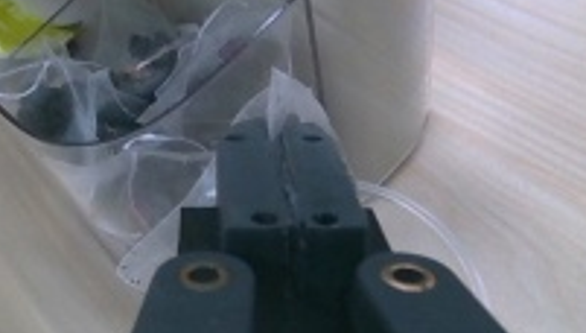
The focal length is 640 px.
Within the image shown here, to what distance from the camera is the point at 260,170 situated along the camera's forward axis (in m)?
0.095

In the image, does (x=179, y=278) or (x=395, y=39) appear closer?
(x=179, y=278)

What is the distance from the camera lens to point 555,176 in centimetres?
26.1

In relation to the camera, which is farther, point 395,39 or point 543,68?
point 543,68

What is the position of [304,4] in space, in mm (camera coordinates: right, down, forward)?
(3, -43, 167)

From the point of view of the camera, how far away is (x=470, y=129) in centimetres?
28.0

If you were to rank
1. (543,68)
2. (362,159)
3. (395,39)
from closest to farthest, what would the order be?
(395,39) < (362,159) < (543,68)

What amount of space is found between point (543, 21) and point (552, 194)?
0.098 meters

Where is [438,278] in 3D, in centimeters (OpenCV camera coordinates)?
(1.6, 1.3, 7.5)

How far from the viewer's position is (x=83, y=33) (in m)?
0.221

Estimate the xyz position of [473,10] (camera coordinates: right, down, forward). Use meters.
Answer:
(0.088, -0.078, 0.324)

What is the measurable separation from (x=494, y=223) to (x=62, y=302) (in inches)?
6.82

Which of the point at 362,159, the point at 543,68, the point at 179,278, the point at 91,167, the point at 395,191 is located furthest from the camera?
the point at 543,68

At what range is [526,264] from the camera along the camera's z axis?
0.791 ft

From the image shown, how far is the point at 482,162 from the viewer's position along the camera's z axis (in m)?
0.270

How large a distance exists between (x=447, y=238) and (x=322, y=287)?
177mm

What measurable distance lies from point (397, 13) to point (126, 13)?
3.85 inches

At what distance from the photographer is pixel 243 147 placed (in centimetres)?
10.6

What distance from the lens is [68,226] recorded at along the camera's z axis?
10.91 inches

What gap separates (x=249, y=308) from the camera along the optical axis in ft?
0.222

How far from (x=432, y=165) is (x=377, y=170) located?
2.9cm

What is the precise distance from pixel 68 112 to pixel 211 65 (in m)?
0.054
